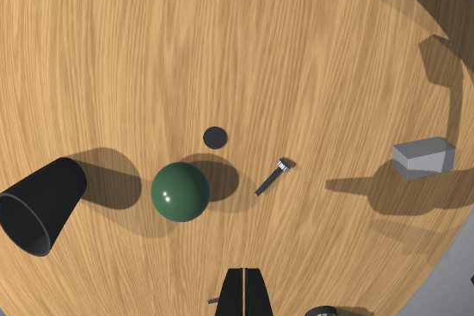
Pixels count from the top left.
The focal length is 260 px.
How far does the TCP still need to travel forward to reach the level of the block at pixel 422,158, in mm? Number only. 83
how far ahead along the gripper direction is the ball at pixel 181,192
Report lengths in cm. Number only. 7.3
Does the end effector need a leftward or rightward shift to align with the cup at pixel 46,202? left
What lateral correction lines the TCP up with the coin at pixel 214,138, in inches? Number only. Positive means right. -1.1
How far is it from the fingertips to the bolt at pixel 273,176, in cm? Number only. 11.7
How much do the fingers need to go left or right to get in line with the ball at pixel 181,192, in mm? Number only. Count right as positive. -52
